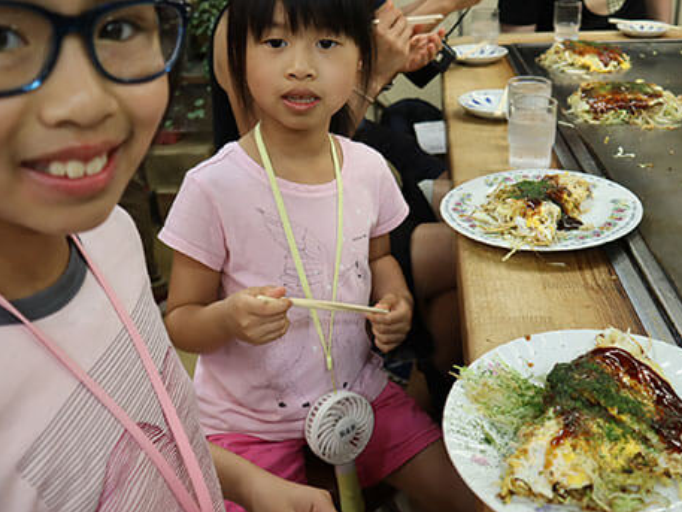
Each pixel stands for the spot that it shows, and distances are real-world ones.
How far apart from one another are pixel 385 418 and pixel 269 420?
0.26 meters

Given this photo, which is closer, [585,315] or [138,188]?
[585,315]

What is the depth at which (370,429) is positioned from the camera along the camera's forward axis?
1301 millimetres

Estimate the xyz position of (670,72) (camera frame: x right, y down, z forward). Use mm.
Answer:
(1291, -718, 2422)

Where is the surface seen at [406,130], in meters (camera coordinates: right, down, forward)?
(0.36, -0.69, 3.49)

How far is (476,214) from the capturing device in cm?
141

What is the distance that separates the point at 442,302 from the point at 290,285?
0.73 m

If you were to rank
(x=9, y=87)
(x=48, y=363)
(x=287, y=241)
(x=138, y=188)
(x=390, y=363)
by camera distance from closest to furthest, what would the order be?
(x=9, y=87) → (x=48, y=363) → (x=287, y=241) → (x=390, y=363) → (x=138, y=188)

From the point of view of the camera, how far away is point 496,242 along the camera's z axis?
1283 mm

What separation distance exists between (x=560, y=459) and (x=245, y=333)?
687 millimetres

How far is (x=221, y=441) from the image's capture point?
1.40m

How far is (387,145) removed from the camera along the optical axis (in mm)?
2715

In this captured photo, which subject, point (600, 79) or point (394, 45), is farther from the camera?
point (600, 79)

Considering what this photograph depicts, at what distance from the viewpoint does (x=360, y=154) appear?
5.05 feet

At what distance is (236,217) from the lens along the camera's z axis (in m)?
1.39

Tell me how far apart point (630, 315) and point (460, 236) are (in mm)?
430

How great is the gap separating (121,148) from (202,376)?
0.94m

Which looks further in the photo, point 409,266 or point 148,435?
point 409,266

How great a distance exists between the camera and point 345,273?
146cm

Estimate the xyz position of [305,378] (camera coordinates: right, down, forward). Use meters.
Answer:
(-0.08, 0.27, 1.43)

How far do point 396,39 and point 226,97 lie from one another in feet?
1.86

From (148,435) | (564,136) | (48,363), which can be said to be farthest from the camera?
(564,136)

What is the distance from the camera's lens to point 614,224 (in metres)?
1.30
